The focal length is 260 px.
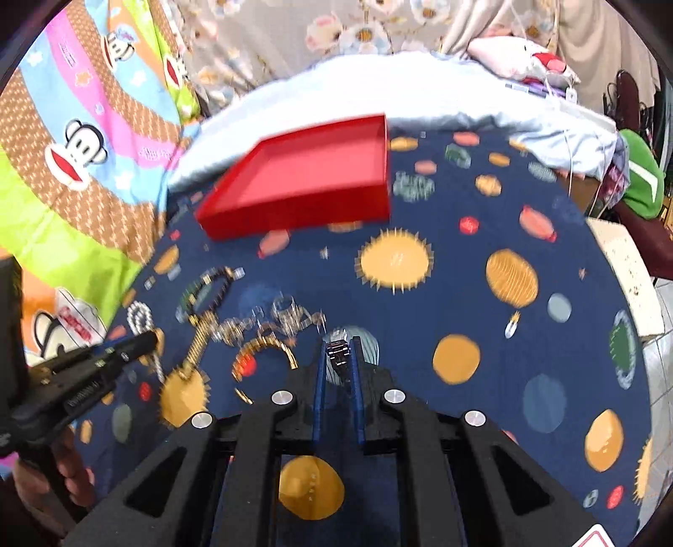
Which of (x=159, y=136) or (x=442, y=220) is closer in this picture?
(x=442, y=220)

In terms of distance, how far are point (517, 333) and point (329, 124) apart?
418 millimetres

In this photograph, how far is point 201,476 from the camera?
0.041m

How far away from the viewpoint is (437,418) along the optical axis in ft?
0.203

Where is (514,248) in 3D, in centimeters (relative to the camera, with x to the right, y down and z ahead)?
(16.7, -3.3, 20.5)

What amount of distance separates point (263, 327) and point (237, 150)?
0.416 m

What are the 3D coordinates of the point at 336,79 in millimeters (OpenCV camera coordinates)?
(-6, -757, 751)

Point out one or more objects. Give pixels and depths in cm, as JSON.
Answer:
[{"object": "silver watch", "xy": [340, 356], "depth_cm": 12.7}]

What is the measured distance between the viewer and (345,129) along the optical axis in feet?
1.298

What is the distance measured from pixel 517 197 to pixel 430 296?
18.5cm

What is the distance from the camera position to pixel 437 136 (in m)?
0.371

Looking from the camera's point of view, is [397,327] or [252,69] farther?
[252,69]

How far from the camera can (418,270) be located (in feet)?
0.715

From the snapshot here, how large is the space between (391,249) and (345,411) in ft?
0.488

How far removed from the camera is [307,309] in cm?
22.4

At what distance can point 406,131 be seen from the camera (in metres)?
0.402

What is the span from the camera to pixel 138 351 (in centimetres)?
15.1
